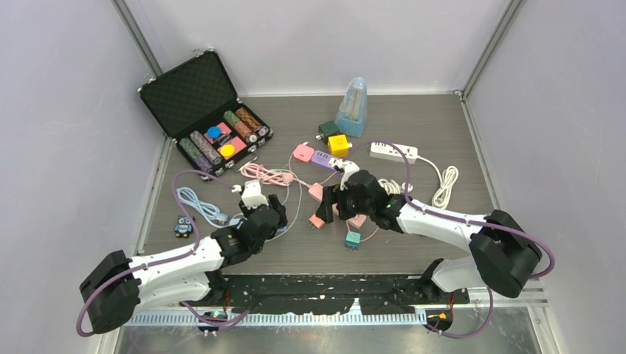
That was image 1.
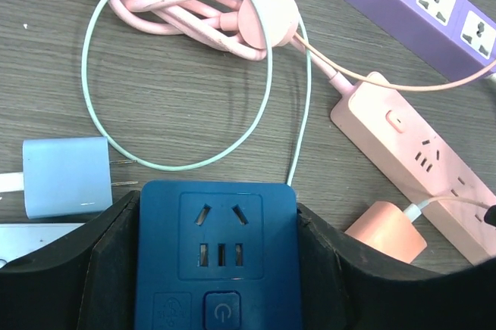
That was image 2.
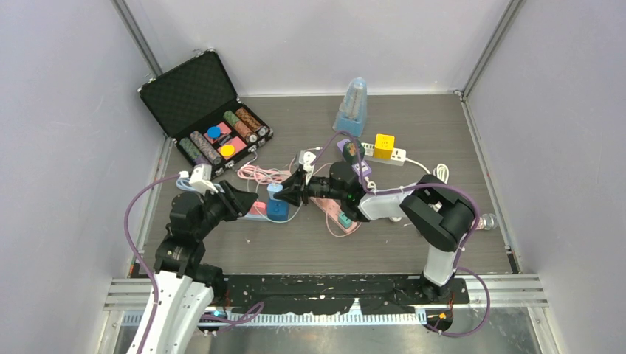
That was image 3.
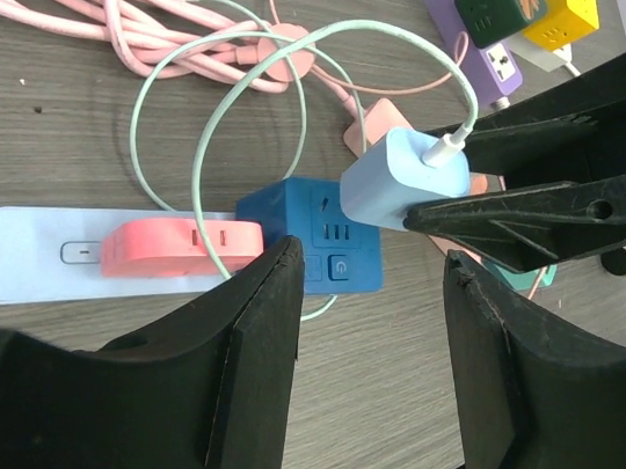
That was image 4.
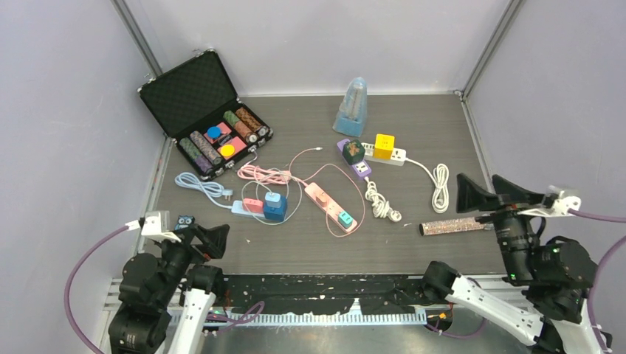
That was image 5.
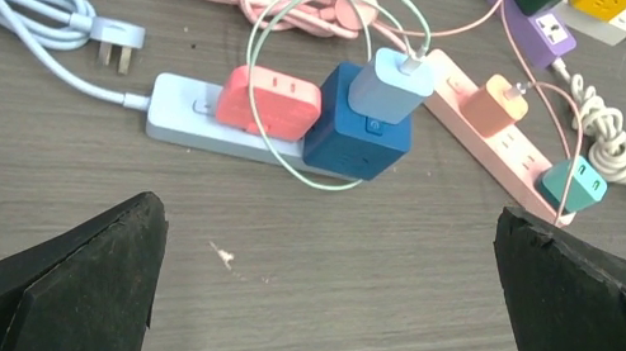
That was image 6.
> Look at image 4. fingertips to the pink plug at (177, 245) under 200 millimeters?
Yes.
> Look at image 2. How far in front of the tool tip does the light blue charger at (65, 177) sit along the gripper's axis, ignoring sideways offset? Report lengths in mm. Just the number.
25
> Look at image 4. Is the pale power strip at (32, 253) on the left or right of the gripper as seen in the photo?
left
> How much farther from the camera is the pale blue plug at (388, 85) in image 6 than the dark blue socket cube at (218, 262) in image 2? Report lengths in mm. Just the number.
231
